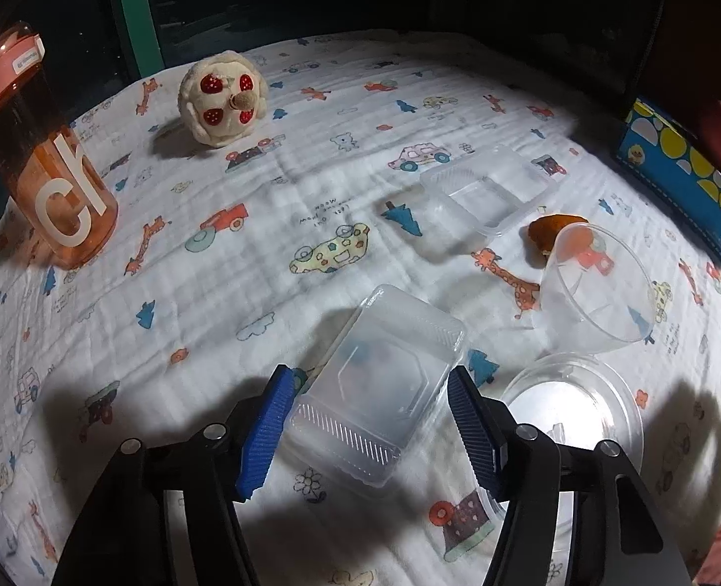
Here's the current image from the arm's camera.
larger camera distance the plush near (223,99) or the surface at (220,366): the plush near (223,99)
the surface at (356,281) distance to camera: 15.9 cm
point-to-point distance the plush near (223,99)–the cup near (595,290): 30.3 cm
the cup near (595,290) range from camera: 15.3 cm
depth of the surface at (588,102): 33.4 cm
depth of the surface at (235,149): 23.0 cm
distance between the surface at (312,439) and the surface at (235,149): 23.5 cm
